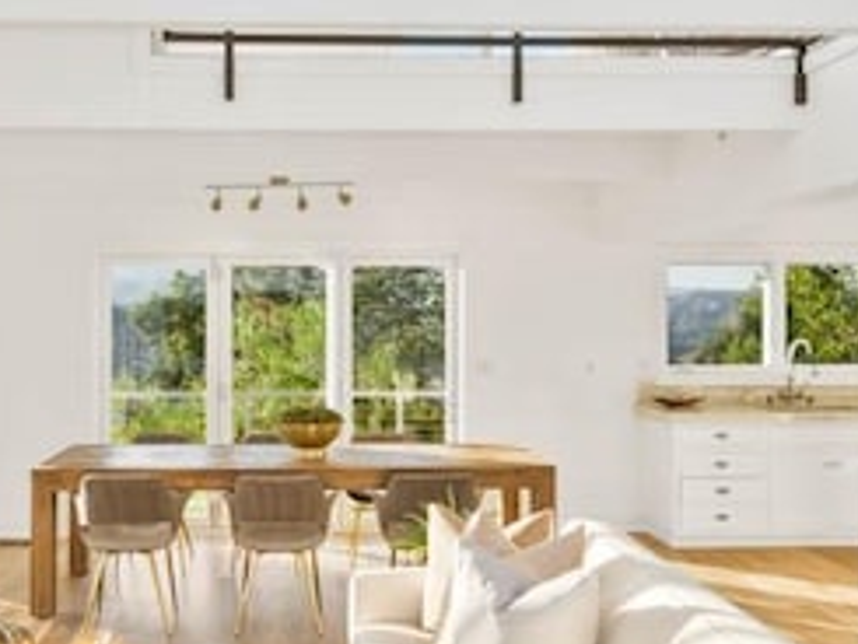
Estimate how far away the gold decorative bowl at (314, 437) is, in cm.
609.4
